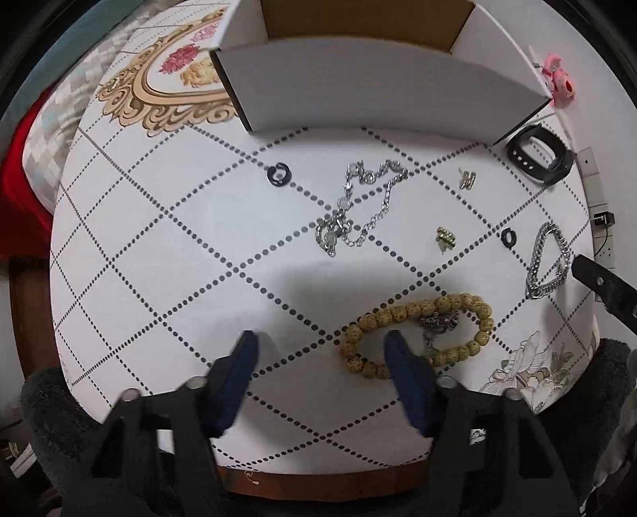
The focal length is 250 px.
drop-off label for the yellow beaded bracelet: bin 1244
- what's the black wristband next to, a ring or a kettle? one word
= ring
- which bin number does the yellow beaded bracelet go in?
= bin 1244
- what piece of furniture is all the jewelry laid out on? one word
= table
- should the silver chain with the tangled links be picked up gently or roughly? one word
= gently
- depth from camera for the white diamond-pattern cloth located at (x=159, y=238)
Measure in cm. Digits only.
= 13.1
